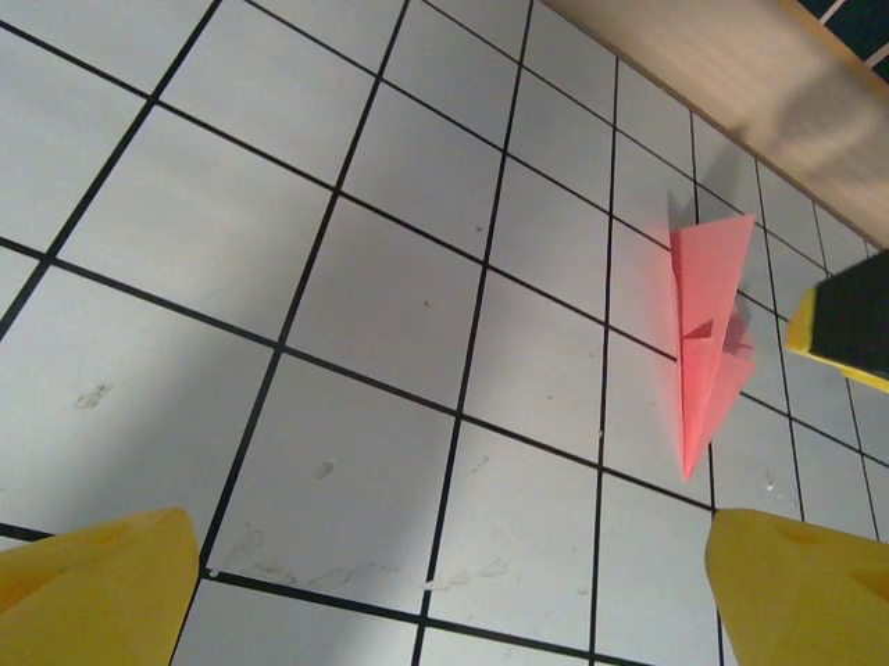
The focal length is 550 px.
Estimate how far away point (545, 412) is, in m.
0.323
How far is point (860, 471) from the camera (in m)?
0.469
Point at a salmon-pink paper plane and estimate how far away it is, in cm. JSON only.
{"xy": [709, 250], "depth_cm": 42.1}
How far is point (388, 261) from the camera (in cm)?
30.6
